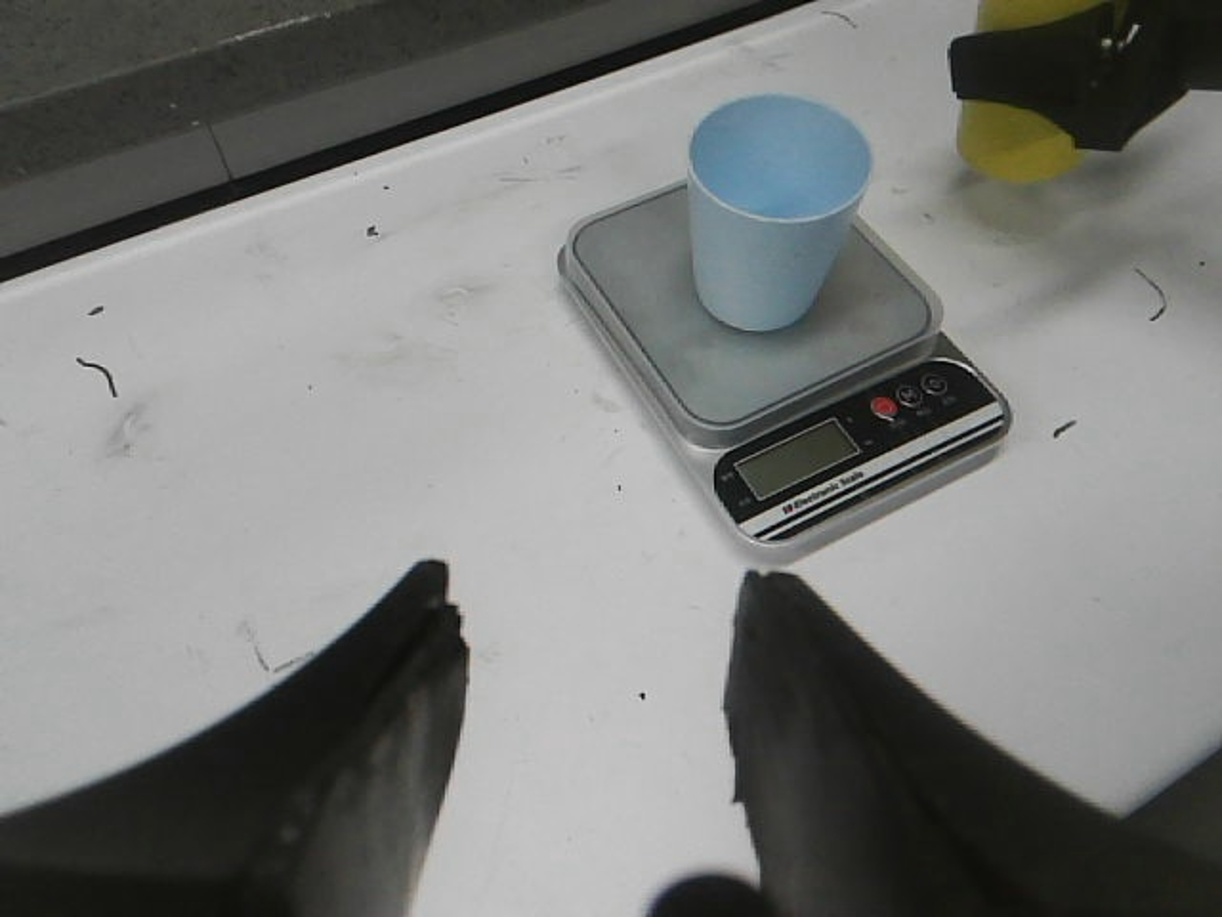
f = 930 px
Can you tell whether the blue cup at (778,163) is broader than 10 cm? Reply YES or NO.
NO
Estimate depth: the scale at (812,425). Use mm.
424 mm
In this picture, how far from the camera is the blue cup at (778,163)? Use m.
0.418 m
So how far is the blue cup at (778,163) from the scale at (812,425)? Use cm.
11.8 cm
